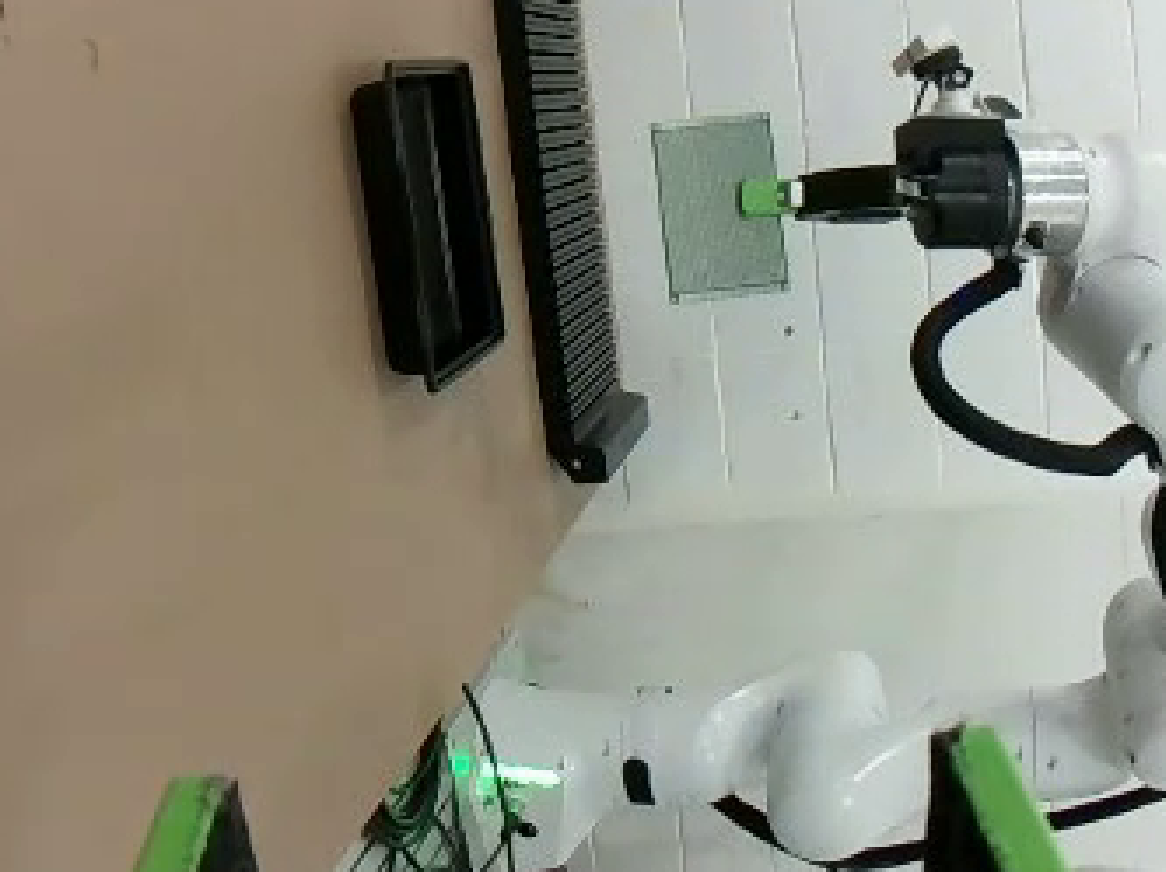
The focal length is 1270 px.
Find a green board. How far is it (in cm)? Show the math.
Position in the image: (716, 208)
Edge pixels: (709, 121), (730, 295)
Apparent span = √((730 - 709)² + (295 - 121)²) = 175 px
Physical span ≈ 11.3 cm
Distance from the camera = focal length × physical span / apparent span = 1270 × 11.3 / 175 = 82.0 cm
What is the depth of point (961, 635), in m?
2.170
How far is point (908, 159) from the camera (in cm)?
79.1
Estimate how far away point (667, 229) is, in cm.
80.8
